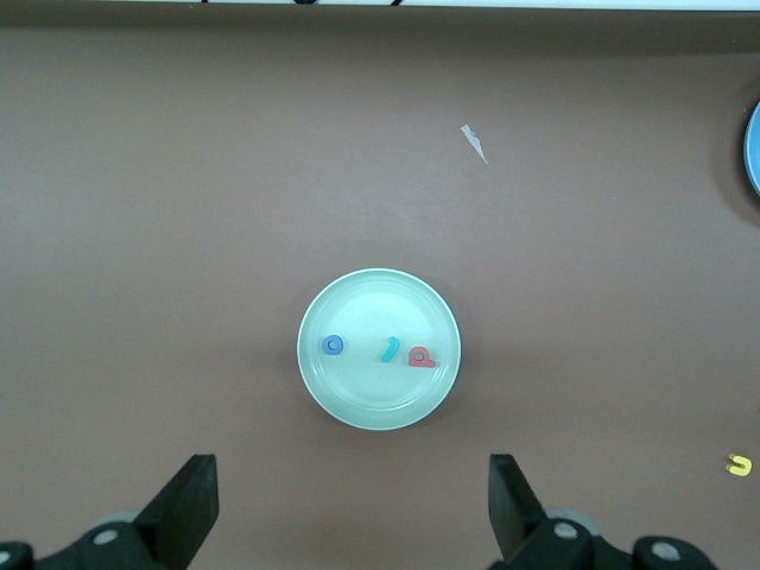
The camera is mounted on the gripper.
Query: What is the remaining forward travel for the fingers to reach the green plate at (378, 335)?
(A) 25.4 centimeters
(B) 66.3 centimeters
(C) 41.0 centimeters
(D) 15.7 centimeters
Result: (C) 41.0 centimeters
